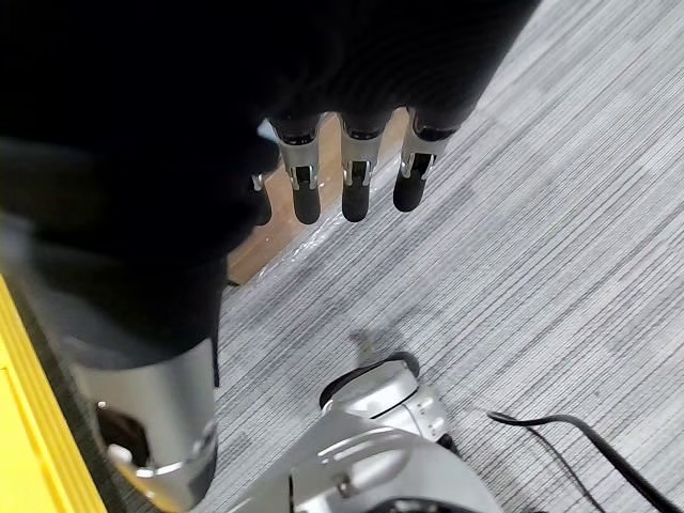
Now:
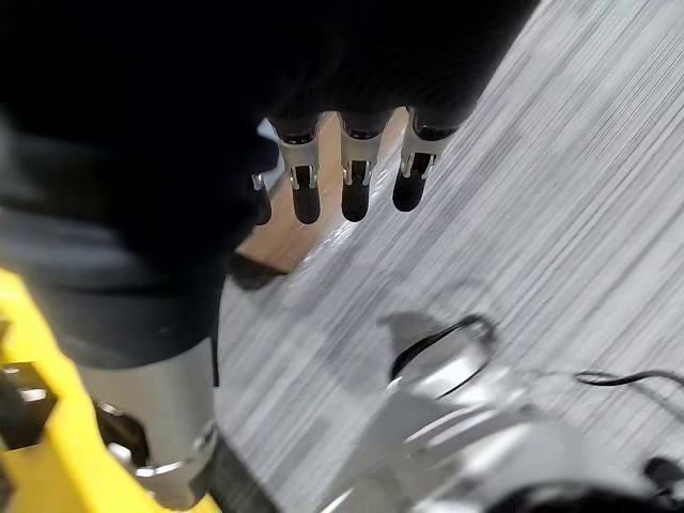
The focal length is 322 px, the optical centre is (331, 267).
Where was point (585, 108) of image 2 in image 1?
[532, 179]
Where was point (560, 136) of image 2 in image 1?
[507, 200]
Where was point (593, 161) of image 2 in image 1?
[531, 229]
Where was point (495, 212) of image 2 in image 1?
[439, 259]
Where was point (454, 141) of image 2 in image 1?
hidden
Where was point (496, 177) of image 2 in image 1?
[445, 227]
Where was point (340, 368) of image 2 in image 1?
[272, 386]
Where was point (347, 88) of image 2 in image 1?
on the gripper
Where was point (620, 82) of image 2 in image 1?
[567, 161]
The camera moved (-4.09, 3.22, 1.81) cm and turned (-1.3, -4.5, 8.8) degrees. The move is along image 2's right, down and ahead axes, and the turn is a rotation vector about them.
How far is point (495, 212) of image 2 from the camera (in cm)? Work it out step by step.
Same point in image 1: (439, 259)
Lens distortion: small
Without the rotation = (439, 259) rotated by (1.3, 4.5, -8.8) degrees = (465, 232)
Shift in x = 465 − 495 = -30 px
Pixels from centre = 465 − 331 = 134 px
Depth = (focal length × move right − pixels from centre × move ahead) / shift = (322 × (-4.09) − 134 × 1.81) / (-30) = (-1316.98 − 242.54) / (-30) = -1559.52 / (-30) = 52.0 cm
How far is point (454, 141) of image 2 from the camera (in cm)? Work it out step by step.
Same point in image 1: hidden, so can't triangulate
Depth ≈ 57.2 cm
